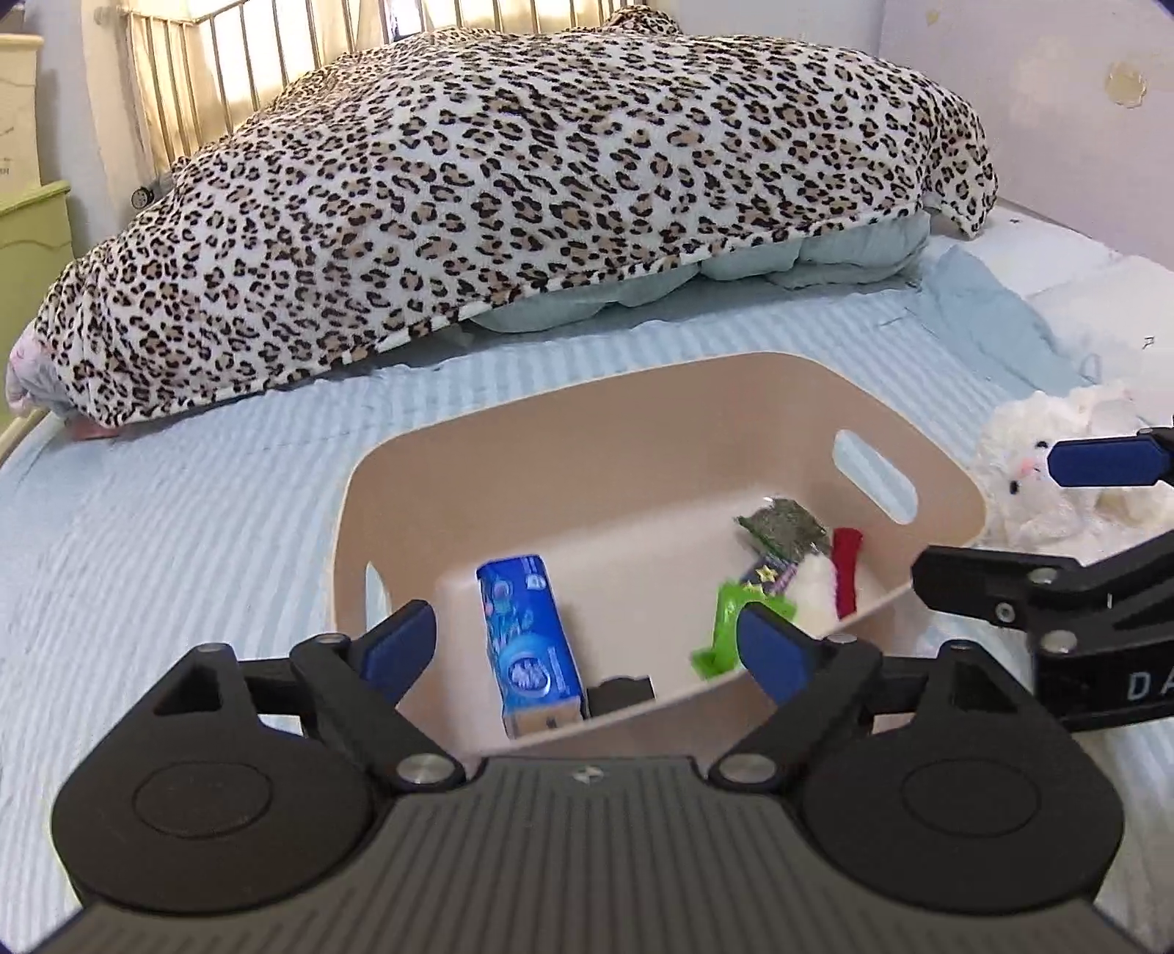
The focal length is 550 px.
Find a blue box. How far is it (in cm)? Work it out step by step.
Position in the image: (525, 638)
Opposite edges: (487, 653), (564, 634)
Span in the image = sqrt((564 - 487)^2 + (653 - 634)^2) = 79 px
Real span: about 3.7 cm
Depth = focal length * real span / span in the image = 550 * 3.7 / 79 = 25.8 cm
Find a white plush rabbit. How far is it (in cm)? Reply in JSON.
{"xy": [1038, 453], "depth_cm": 26.9}
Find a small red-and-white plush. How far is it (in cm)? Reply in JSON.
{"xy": [830, 578], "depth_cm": 27.9}
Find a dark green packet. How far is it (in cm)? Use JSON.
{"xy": [782, 522], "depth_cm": 35.1}
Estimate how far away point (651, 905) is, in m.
0.039
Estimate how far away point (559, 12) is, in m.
1.316
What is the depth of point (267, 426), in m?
0.540
